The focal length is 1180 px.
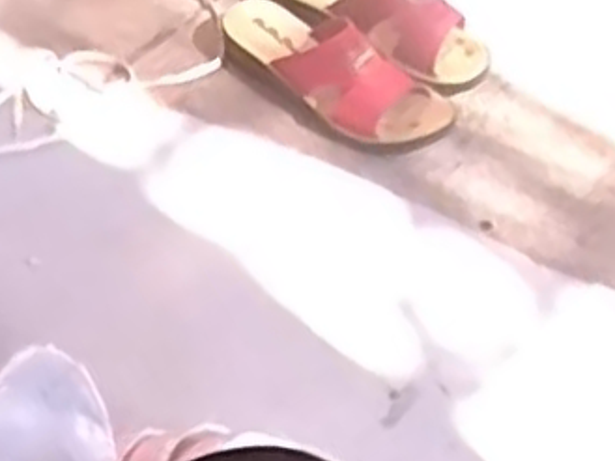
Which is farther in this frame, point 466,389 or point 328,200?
point 328,200

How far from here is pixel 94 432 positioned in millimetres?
629

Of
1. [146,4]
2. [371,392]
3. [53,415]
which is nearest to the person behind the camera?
[53,415]

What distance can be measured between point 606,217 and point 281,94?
0.294 meters

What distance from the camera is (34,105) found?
3.321ft

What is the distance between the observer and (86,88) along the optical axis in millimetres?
1030

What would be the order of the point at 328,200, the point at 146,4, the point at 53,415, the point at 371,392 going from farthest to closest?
the point at 146,4
the point at 328,200
the point at 371,392
the point at 53,415

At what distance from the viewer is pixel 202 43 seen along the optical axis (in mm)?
1074

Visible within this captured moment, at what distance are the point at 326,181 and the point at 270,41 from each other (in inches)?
5.87

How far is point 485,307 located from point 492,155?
0.543ft

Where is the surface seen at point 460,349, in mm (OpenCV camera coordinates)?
(114, 88, 882)

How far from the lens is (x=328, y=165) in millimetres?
995

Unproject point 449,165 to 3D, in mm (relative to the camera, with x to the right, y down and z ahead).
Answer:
(121, -56, 1007)

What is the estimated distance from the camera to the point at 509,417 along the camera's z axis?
33.56 inches

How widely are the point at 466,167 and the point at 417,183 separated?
0.047 metres

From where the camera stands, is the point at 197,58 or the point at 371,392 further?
the point at 197,58

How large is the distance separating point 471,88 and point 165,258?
12.52 inches

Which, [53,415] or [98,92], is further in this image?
[98,92]

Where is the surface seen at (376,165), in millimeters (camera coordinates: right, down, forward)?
(59, -56, 1000)

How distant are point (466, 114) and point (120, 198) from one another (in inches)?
12.14

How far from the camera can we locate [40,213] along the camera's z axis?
950 mm

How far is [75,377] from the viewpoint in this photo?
62.6cm

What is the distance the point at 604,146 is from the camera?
102.4cm
